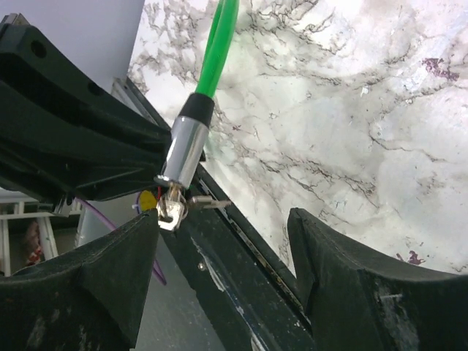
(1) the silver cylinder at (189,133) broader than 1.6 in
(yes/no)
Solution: No
